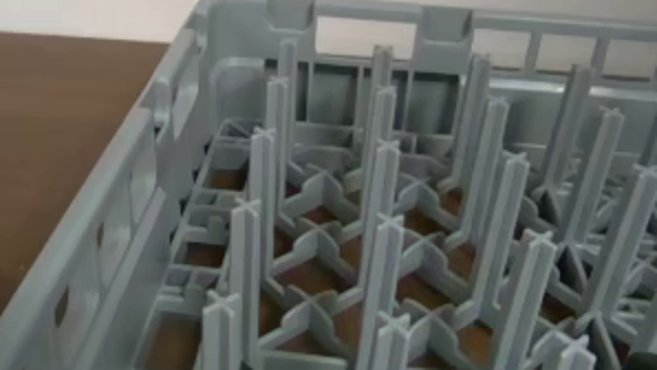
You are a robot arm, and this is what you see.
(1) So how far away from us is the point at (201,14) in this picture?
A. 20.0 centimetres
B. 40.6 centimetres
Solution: B. 40.6 centimetres
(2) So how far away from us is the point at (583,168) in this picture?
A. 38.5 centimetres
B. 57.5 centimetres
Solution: A. 38.5 centimetres
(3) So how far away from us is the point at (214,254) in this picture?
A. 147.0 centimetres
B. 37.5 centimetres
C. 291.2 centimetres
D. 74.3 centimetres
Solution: B. 37.5 centimetres
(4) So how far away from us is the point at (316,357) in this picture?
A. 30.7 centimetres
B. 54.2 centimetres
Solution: A. 30.7 centimetres
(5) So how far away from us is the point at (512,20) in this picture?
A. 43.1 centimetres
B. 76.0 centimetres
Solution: A. 43.1 centimetres
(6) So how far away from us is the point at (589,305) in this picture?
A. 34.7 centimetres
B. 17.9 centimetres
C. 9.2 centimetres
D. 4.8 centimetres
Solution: A. 34.7 centimetres
